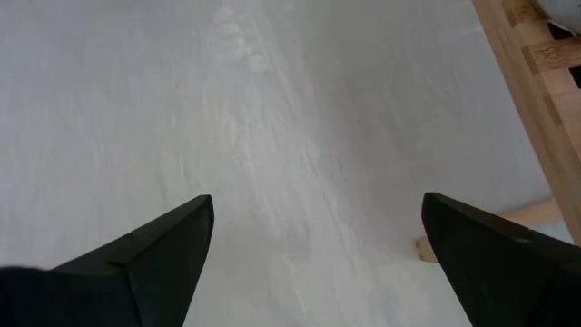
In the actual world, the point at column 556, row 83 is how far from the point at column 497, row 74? approximately 245 millimeters
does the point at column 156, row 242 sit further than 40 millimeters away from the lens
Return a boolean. true
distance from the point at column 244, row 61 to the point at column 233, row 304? approximately 235 millimeters
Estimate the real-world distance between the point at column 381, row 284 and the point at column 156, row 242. approximately 255 millimeters
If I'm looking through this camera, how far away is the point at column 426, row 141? approximately 316 millimeters
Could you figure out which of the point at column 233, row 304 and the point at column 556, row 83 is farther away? the point at column 233, row 304
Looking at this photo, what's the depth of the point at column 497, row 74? approximately 348 millimeters
